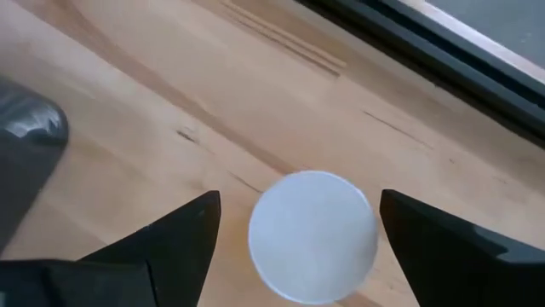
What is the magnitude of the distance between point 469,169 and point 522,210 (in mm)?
37

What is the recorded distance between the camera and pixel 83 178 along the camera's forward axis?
15.4 centimetres

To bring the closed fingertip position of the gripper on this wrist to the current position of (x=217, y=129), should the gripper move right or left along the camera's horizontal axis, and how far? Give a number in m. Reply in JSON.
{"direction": "left", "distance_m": 0.046}

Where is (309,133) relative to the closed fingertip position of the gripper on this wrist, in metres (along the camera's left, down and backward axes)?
(-0.007, -0.030, -0.048)

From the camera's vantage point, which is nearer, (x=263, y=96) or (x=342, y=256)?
(x=342, y=256)

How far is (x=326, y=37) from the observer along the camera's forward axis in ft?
0.535

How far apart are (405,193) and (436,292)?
0.285 ft

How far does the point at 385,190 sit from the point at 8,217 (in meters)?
0.189

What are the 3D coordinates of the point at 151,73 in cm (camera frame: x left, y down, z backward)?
(7.5, -4.6, -16.0)

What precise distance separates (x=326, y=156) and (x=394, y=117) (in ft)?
0.151

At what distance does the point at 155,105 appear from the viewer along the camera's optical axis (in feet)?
0.519

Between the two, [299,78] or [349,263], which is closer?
[349,263]

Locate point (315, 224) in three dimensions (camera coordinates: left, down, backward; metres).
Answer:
(-0.012, 0.023, -0.090)

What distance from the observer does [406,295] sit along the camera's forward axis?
150 mm

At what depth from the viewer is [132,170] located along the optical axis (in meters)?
0.154

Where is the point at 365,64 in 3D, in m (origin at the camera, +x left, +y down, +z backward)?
(-0.051, -0.052, -0.162)

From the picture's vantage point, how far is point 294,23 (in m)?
0.163

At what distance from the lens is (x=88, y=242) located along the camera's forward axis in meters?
0.151

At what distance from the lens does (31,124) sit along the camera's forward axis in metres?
0.138

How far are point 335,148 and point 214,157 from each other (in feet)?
0.225

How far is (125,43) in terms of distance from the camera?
0.161m

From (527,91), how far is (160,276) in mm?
198

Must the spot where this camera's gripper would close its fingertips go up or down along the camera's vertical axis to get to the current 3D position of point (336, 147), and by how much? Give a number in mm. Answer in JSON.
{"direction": "up", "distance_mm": 22}

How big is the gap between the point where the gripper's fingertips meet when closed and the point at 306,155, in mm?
51
